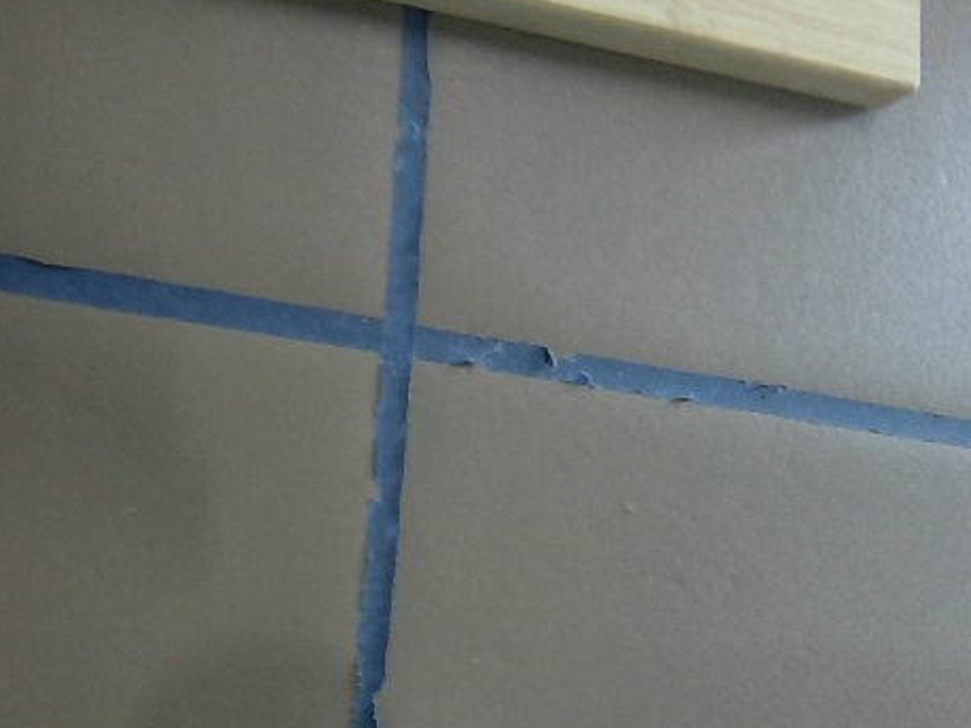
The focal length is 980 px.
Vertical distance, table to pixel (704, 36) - 0.016 metres
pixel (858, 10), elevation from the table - 0.016 metres
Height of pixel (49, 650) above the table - 0.000 metres
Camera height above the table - 0.268 metres
